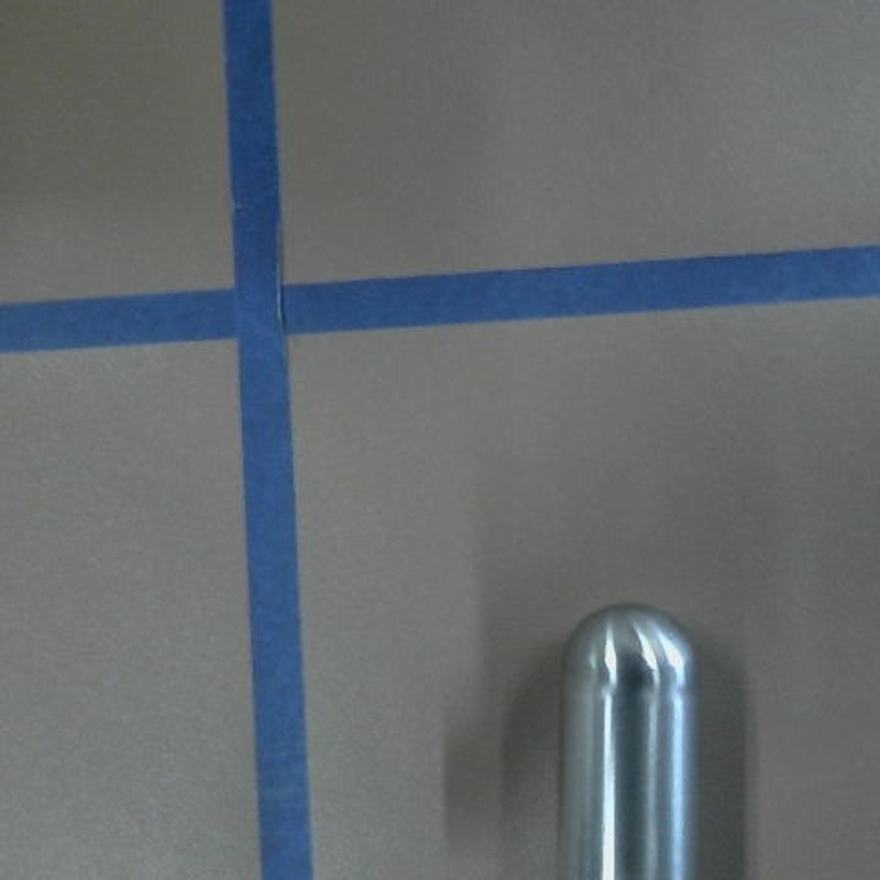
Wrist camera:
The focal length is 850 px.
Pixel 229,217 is 0 millimeters above the work surface.
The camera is 163 millimeters above the work surface.
